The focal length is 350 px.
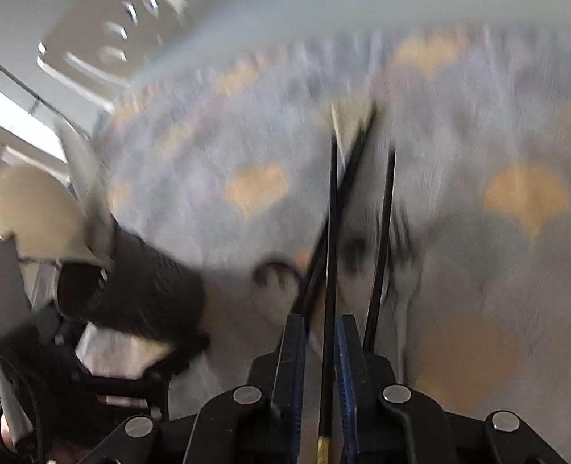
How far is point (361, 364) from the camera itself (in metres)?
0.088

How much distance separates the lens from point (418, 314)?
0.621 feet

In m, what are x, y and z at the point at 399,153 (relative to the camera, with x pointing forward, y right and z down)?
(0.235, 0.080, -0.056)

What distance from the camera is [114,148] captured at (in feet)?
1.390

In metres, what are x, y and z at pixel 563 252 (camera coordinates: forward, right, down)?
(0.160, 0.164, 0.012)

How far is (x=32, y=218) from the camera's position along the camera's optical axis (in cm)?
19.3

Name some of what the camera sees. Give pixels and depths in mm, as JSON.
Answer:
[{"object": "spoon bowl", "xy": [276, 282], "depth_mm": 230}, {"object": "fork", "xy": [404, 268], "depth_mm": 203}, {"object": "patterned tablecloth", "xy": [566, 188], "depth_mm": 170}, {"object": "single black chopstick", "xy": [329, 290], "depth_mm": 216}]

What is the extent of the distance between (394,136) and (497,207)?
0.092 meters

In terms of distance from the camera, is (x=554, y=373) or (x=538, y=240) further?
(x=538, y=240)

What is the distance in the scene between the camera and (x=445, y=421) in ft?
0.202

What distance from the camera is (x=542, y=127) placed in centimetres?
19.0

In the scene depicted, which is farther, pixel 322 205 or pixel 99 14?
pixel 99 14

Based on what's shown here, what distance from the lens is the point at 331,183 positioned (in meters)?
0.246

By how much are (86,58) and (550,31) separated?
0.733 meters

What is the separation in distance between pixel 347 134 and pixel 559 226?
16.8cm

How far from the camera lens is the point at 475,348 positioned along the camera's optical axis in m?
0.167

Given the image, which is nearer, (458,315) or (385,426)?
(385,426)

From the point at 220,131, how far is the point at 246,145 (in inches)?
1.72
